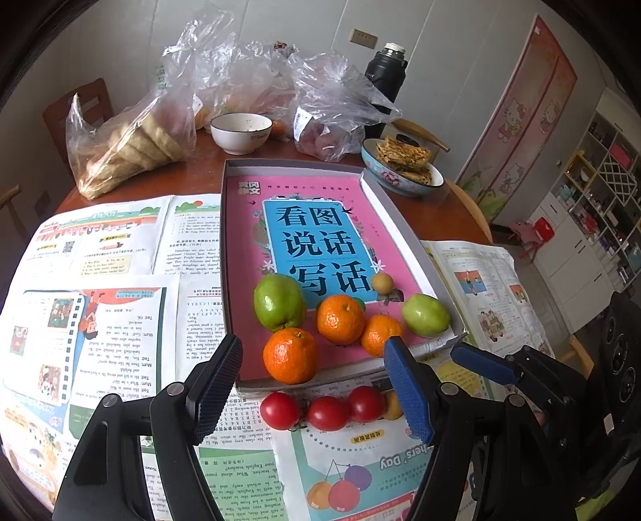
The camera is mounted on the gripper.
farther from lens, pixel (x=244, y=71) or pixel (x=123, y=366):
pixel (x=244, y=71)
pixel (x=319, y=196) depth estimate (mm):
350
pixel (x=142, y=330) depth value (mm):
182
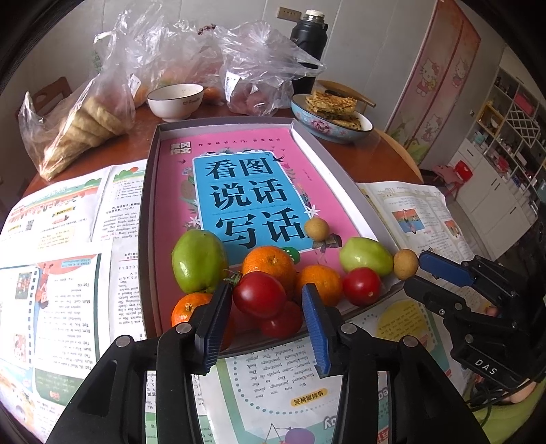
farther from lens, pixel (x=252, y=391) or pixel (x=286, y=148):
pixel (x=286, y=148)
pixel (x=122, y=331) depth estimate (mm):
131
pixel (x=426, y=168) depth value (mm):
1940
